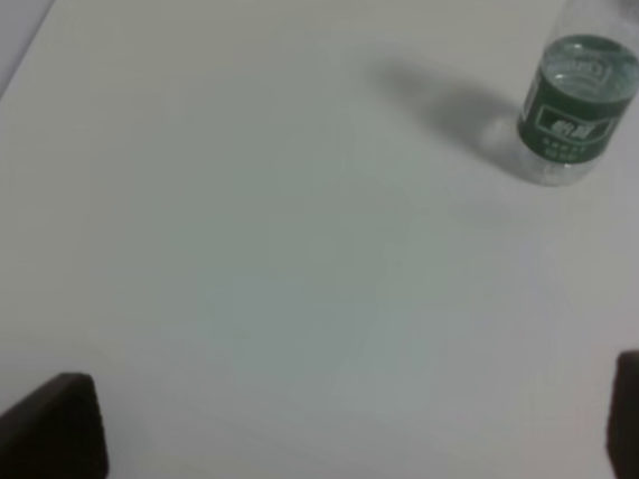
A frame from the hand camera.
Could you estimate how far point (x=233, y=150) is from the camera? Tell me briefly.
Looks like 47 centimetres.
Could you estimate how far point (x=489, y=293) is from the camera? Tell me briefly.
Looks like 39 centimetres.
Could you estimate how far point (x=3, y=308) is from the camera? Tell me briefly.
Looks like 39 centimetres.
Could you estimate how far point (x=550, y=111) is from the camera? Tell me briefly.
Looks like 40 centimetres.
Could you estimate how far point (x=614, y=18) is from the camera? Tell me briefly.
Looks like 36 centimetres.
